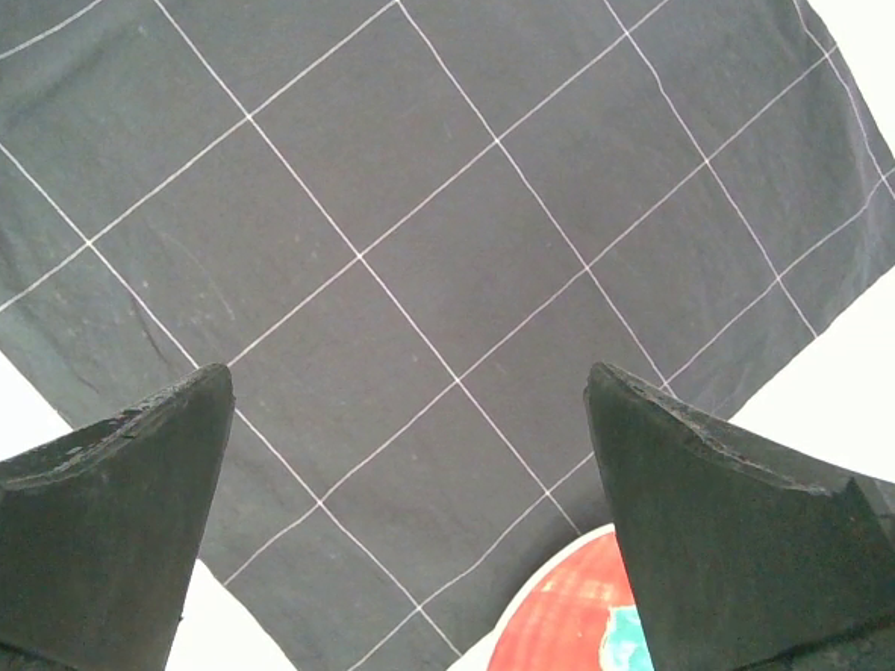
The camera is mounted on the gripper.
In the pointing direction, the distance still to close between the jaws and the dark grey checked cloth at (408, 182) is 16 centimetres.
